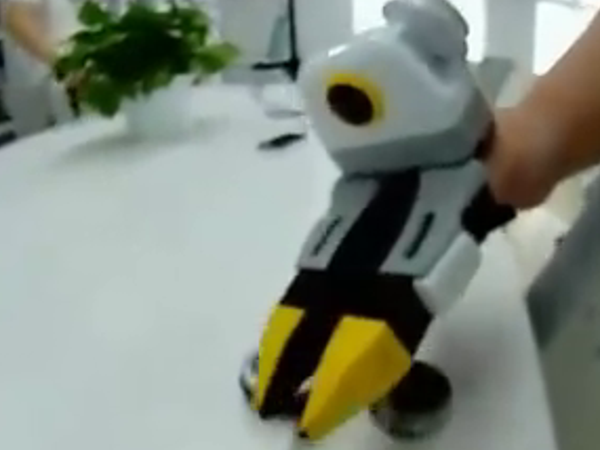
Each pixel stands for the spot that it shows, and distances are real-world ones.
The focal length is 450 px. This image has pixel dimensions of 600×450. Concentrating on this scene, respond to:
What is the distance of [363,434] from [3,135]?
9.014 feet

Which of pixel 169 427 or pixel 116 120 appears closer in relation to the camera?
pixel 169 427

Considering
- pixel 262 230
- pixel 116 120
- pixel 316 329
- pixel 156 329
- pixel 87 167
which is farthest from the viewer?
pixel 116 120

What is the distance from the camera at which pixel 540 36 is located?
4191 mm

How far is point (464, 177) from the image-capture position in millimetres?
186

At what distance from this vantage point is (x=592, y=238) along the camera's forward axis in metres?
0.282

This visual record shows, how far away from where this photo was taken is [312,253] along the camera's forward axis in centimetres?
21.7

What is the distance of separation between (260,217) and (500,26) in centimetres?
500.9

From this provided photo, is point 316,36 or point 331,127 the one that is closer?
point 331,127

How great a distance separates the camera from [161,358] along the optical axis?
0.250m

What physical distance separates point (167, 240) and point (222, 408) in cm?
22.6

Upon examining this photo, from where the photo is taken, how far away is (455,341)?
0.878 feet

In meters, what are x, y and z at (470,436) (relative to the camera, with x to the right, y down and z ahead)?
(0.088, 0.102, 0.195)

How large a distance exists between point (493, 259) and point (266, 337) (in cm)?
26.6

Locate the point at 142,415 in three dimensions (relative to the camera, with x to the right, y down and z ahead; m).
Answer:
(-0.083, 0.097, 0.207)

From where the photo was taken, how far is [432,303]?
0.164 m

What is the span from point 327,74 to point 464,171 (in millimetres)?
72

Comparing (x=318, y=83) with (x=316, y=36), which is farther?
(x=316, y=36)

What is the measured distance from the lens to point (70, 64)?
723 millimetres

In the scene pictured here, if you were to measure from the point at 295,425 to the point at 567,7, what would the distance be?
5.514 metres

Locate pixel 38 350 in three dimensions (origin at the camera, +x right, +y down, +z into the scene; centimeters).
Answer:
(-17.5, 7.7, 25.5)

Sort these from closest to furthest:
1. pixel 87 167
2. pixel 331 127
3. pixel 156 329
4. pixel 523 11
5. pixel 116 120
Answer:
pixel 331 127 < pixel 156 329 < pixel 87 167 < pixel 116 120 < pixel 523 11

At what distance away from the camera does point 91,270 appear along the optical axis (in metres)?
0.357
